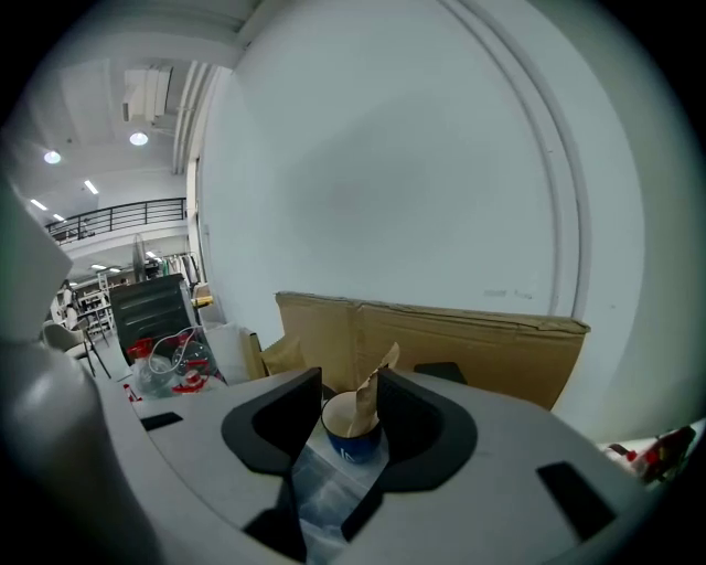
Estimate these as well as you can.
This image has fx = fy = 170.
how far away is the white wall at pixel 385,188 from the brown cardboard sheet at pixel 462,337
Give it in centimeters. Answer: 22.8 cm
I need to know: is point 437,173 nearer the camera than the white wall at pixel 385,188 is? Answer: yes
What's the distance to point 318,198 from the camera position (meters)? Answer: 0.293 m
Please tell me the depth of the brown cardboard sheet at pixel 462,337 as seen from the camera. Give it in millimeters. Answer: 182 mm
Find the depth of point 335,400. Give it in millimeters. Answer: 194 mm
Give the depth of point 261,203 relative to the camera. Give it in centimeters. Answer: 40.8 cm
